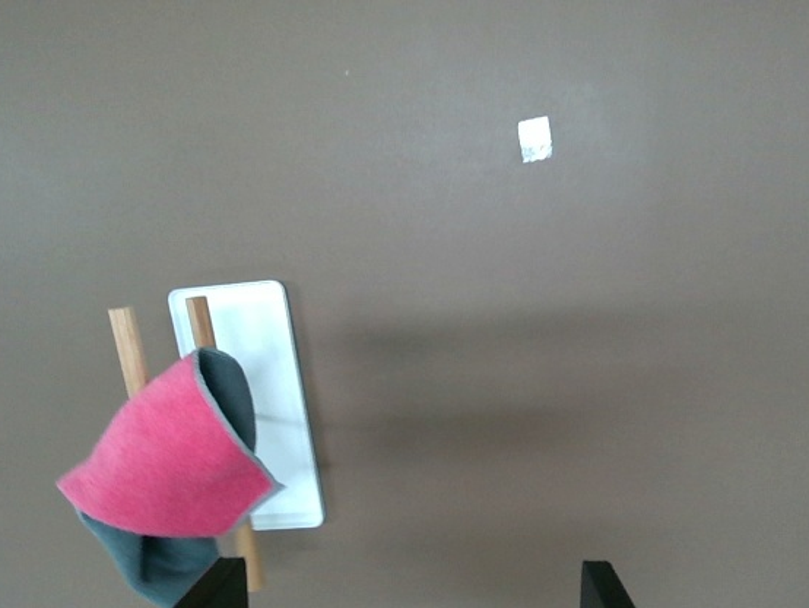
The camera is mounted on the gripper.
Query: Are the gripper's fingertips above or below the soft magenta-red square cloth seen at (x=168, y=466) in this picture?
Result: below
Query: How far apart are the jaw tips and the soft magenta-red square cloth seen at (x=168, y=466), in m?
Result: 0.278 m
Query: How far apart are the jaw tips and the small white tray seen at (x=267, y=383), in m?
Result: 0.385 m
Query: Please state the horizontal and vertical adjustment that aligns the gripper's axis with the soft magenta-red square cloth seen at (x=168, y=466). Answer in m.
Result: 0.180 m to the left, 0.030 m down
